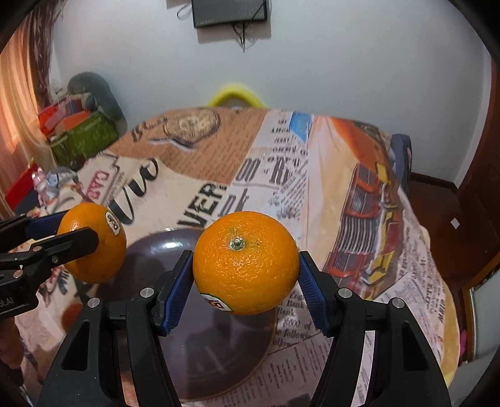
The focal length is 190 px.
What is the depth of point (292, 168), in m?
0.30
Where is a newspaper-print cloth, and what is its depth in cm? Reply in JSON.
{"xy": [188, 167], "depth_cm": 33.4}
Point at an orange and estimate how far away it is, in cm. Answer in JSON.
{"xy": [245, 257], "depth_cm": 8.9}
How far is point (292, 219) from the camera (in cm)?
24.4
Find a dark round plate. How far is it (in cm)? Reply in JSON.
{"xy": [214, 349], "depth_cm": 14.1}
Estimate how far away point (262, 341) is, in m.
0.14
